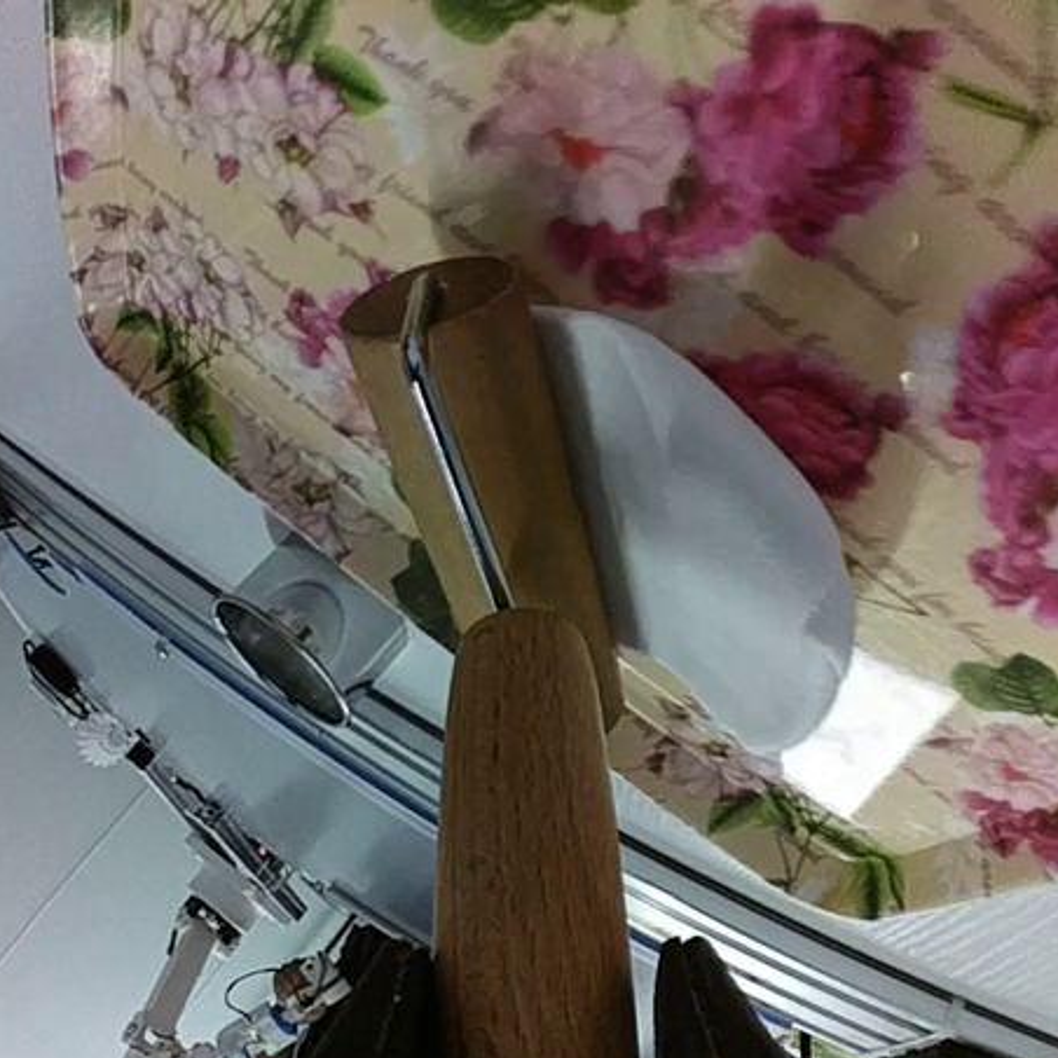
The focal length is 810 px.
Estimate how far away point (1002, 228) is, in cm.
8.8
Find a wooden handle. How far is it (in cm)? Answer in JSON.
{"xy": [534, 942], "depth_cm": 8.7}
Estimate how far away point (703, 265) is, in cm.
11.7
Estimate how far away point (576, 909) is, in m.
0.091
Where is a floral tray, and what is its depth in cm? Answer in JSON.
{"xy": [986, 246], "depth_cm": 9.1}
